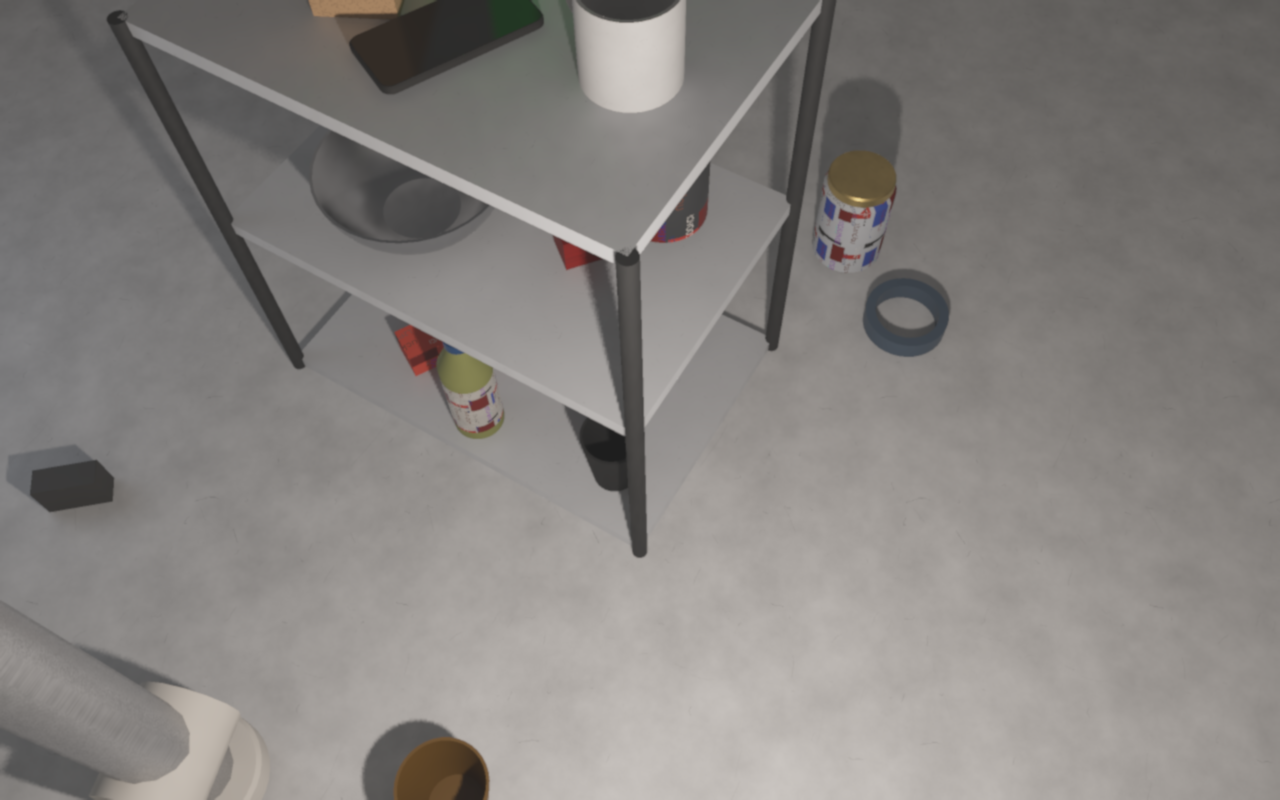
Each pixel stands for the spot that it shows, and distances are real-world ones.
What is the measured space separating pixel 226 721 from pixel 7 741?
0.286 m

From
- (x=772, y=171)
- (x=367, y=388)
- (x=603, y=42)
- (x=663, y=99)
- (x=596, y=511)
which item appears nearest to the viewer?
(x=603, y=42)

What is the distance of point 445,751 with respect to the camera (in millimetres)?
1030

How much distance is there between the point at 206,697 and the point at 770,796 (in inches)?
21.01

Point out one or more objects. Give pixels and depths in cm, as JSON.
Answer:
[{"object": "jar", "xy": [854, 211], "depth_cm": 127.7}, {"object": "bottle", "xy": [470, 393], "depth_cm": 116.5}]

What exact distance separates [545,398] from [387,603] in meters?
0.291

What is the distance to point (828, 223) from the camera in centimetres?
131.8

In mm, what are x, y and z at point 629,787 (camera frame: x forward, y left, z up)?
(1070, 10, -378)

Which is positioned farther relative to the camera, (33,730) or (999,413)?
(999,413)

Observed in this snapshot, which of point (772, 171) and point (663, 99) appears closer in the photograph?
point (663, 99)

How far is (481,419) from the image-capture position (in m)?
1.215

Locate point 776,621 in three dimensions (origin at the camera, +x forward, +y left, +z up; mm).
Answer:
(1153, -143, -233)

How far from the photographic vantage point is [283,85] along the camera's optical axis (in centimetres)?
83.7

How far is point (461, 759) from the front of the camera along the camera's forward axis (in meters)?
1.043

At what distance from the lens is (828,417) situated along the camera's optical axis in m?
1.276

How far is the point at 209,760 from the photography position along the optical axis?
97.7cm

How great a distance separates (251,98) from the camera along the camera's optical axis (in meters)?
1.553

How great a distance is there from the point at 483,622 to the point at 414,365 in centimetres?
31.5
